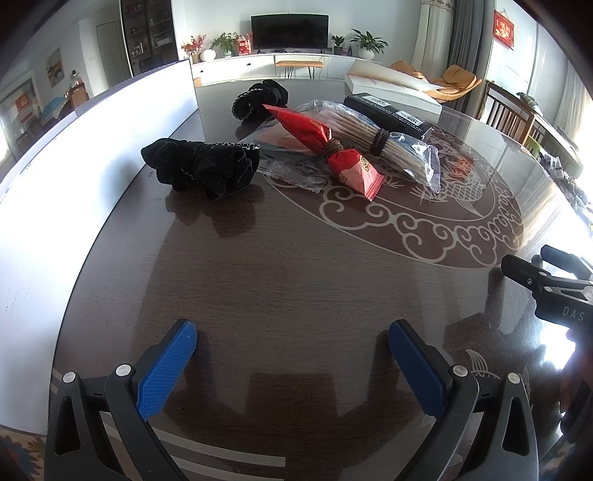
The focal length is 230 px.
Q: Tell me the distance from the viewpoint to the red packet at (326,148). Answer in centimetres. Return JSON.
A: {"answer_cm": 17.6}
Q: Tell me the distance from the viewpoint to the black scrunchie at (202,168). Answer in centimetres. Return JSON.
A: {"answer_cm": 14.2}
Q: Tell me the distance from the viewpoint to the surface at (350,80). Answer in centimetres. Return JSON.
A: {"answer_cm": 37.5}
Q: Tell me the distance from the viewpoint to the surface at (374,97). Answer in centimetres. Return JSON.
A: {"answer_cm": 22.7}
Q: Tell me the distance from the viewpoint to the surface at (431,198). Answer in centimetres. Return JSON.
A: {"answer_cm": 18.1}
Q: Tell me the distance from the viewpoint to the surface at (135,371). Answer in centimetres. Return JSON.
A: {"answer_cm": 6.3}
